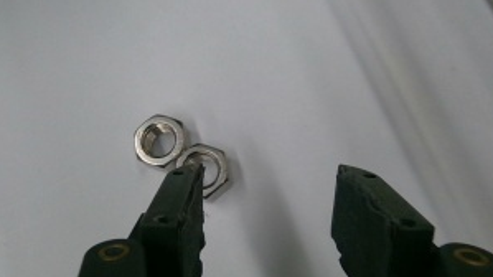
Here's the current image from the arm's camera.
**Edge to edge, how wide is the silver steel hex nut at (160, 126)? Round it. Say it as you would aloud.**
Two centimetres

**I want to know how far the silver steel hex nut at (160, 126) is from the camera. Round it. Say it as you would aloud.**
Sixteen centimetres

